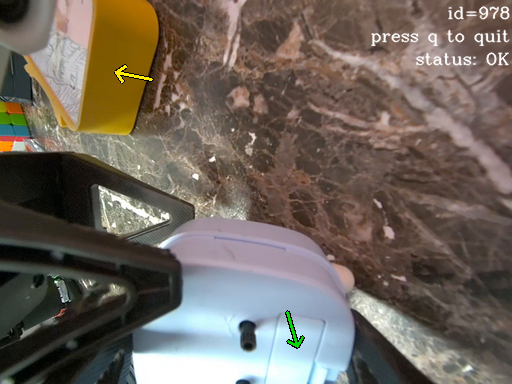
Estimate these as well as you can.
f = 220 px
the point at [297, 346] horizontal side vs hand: Right
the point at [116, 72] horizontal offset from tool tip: 8.4 centimeters to the left
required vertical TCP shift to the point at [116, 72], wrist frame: 9.3 centimeters up
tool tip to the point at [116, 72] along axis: 10.6 centimeters
